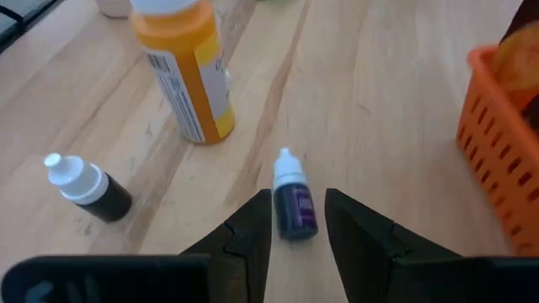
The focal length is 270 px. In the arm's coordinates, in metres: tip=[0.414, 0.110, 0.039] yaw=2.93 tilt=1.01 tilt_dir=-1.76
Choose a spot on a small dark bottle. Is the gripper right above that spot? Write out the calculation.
Small dark bottle: pixel (294, 202)
Spot straight below the gripper: (295, 222)
Error right in the image ≈ 0.000 m
Error up in the image ≈ 0.009 m
Image right, in the arm's axes = (cos(yaw), sin(yaw)) = (cos(2.93), sin(2.93)) = (-0.978, 0.210)
Image up, in the arm's axes = (-sin(yaw), cos(yaw)) = (-0.210, -0.978)
Move = error right × image right + error up × image up = 0.000 × (-0.978, 0.210) + 0.009 × (-0.210, -0.978) = (-0.002, -0.009) m
New position = tip + move = (0.414, 0.110) + (-0.002, -0.009) = (0.412, 0.101) m
Distance to move = √((-0.002)² + (-0.009)²) = 0.009 m
Lined up (within 0.02 m)? 0.009 < 0.02, so yes
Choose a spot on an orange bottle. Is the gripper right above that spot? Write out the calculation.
Orange bottle: pixel (186, 71)
Spot straight below the gripper: (295, 222)
Error right in the image ≈ -0.048 m
Error up in the image ≈ 0.052 m
Image right, in the arm's axes = (cos(yaw), sin(yaw)) = (cos(2.93), sin(2.93)) = (-0.978, 0.210)
Image up, in the arm's axes = (-sin(yaw), cos(yaw)) = (-0.210, -0.978)
Move = error right × image right + error up × image up = -0.048 × (-0.978, 0.210) + 0.052 × (-0.210, -0.978) = (0.036, -0.061) m
New position = tip + move = (0.414, 0.110) + (0.036, -0.061) = (0.450, 0.049) m
Distance to move = √(0.036² + (-0.061)²) = 0.071 m
Lined up (within 0.02 m)? 0.071 ≥ 0.02, so no
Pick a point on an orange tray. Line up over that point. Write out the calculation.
Orange tray: pixel (505, 134)
Spot straight below the gripper: (295, 222)
Error right in the image ≈ 0.091 m
Error up in the image ≈ 0.027 m
Image right, in the arm's axes = (cos(yaw), sin(yaw)) = (cos(2.93), sin(2.93)) = (-0.978, 0.210)
Image up, in the arm's axes = (-sin(yaw), cos(yaw)) = (-0.210, -0.978)
Move = error right × image right + error up × image up = 0.091 × (-0.978, 0.210) + 0.027 × (-0.210, -0.978) = (-0.095, -0.007) m
New position = tip + move = (0.414, 0.110) + (-0.095, -0.007) = (0.319, 0.103) m
Distance to move = √((-0.095)² + (-0.007)²) = 0.095 m
Already lined up (within 0.02 m)? 0.095 ≥ 0.02, so no
